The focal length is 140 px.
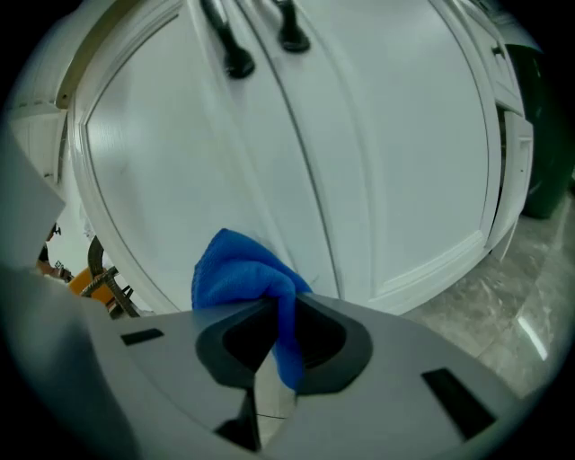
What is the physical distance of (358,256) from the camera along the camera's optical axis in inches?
4.15

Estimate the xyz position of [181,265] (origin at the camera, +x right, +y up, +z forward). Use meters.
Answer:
(-0.112, -0.041, 0.119)

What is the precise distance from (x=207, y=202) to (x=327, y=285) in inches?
4.85

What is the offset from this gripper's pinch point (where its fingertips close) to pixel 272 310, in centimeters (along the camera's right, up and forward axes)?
(-0.4, -0.7, -1.9)

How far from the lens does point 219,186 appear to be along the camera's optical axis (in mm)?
85

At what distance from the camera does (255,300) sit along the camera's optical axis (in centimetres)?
8.8

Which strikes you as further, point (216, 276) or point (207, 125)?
point (216, 276)

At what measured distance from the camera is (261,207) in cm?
9.0

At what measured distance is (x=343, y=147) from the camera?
0.232ft

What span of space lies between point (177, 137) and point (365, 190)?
0.440 ft

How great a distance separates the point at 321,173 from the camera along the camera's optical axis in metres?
0.08

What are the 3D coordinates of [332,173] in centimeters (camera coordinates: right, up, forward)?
(2.8, 3.3, 7.8)

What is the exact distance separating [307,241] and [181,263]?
13.1 centimetres

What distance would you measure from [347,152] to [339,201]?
31mm

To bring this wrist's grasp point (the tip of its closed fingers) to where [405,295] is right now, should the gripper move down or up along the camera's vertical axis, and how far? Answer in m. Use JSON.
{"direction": "down", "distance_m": 0.036}

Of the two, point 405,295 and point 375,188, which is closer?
point 375,188

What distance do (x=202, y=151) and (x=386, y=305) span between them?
0.807 ft

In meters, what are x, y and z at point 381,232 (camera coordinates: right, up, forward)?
(0.074, -0.004, 0.096)

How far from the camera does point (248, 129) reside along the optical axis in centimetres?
6.8

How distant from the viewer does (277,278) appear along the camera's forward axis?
98 millimetres

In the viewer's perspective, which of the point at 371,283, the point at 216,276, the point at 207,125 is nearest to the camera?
the point at 207,125

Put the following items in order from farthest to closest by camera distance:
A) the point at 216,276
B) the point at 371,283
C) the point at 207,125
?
1. the point at 371,283
2. the point at 216,276
3. the point at 207,125

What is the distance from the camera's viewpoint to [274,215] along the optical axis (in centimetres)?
9.2

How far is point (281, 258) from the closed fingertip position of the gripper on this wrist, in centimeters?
2.8

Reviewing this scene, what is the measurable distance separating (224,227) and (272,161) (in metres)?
0.06

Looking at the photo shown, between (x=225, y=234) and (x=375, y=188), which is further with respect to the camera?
(x=225, y=234)

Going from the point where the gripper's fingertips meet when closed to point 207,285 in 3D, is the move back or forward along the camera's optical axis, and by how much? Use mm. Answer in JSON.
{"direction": "back", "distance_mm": 22}
